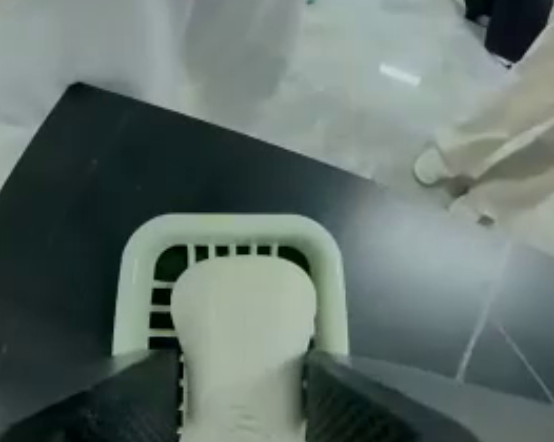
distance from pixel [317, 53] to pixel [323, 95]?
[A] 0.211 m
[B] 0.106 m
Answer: [A] 0.211 m
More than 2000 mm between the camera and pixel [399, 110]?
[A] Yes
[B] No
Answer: [B] No
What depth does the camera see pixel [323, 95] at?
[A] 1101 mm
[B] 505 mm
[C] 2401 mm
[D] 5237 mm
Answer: [A] 1101 mm
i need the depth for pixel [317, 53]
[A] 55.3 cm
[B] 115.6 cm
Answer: [B] 115.6 cm
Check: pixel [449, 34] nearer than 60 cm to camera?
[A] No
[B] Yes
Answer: [A] No
